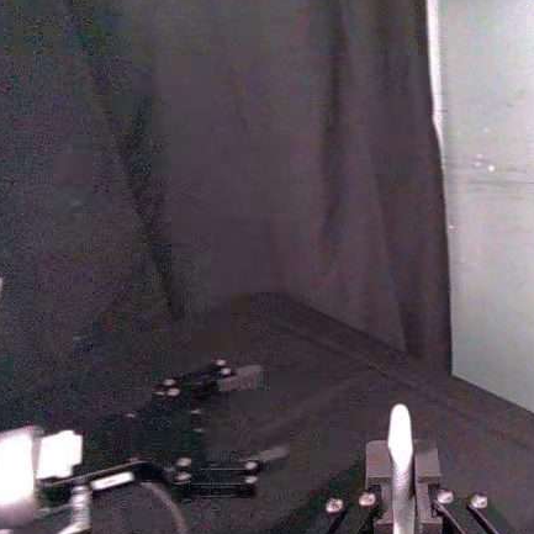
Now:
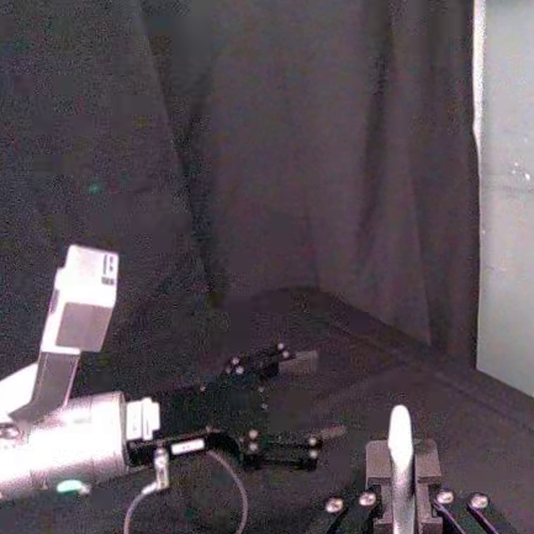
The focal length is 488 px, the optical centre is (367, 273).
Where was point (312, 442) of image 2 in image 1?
[250, 466]
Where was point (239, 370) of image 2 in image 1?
[174, 392]
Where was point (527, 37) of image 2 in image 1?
[481, 24]
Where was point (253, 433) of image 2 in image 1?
[183, 461]
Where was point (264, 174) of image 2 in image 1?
[218, 178]
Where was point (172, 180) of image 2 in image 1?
[118, 189]
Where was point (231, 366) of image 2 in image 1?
[164, 389]
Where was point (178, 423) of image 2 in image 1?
[101, 456]
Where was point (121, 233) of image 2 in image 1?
[69, 249]
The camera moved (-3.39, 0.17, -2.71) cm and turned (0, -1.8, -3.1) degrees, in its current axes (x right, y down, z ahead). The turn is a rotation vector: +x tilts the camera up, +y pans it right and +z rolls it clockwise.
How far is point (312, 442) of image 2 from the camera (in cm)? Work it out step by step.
In image 1: (250, 466)
Lens distortion: small
With the camera's turn undone = (250, 466) rotated by (0, 1.8, 3.1) degrees = (256, 458)
Parallax in x = 256 − 312 = -56 px
Pixels from centre = 256 − 367 = -111 px
Depth = (focal length × move right − pixels from centre × move ahead) ÷ parallax = (488 × (-3.39) − (-111) × (-2.71)) ÷ (-56) = (-1654.32 − 300.81) ÷ (-56) = -1955.13 ÷ (-56) = 34.9 cm
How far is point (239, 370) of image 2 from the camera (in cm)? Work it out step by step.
In image 1: (174, 392)
Lens distortion: small
With the camera's turn undone = (174, 392) rotated by (0, 1.8, 3.1) degrees = (185, 381)
Parallax in x = 185 − 239 = -54 px
Pixels from centre = 185 − 367 = -182 px
Depth = (focal length × move right − pixels from centre × move ahead) ÷ parallax = (488 × (-3.39) − (-182) × (-2.71)) ÷ (-54) = (-1654.32 − 493.22) ÷ (-54) = -2147.54 ÷ (-54) = 39.8 cm
